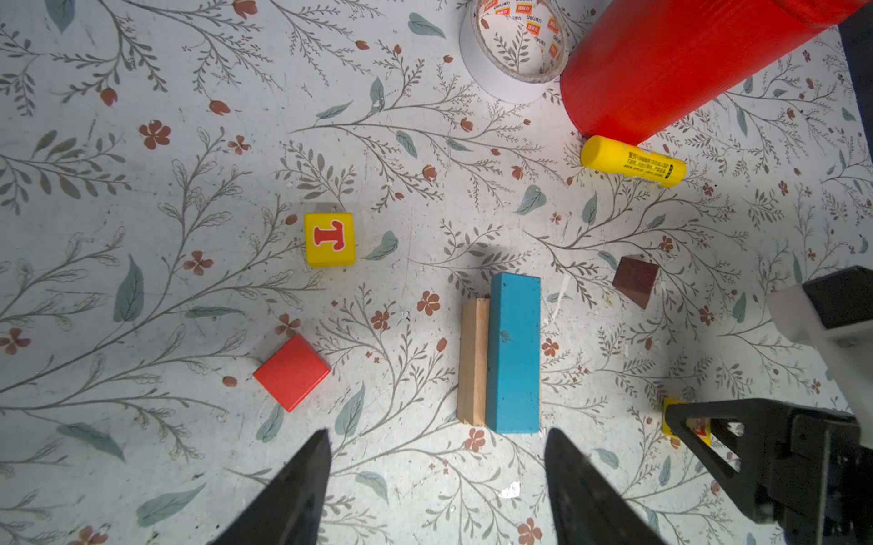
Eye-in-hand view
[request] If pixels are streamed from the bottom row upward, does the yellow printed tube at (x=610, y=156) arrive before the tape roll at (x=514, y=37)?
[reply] Yes
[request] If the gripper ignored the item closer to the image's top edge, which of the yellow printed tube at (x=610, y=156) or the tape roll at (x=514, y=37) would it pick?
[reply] The yellow printed tube
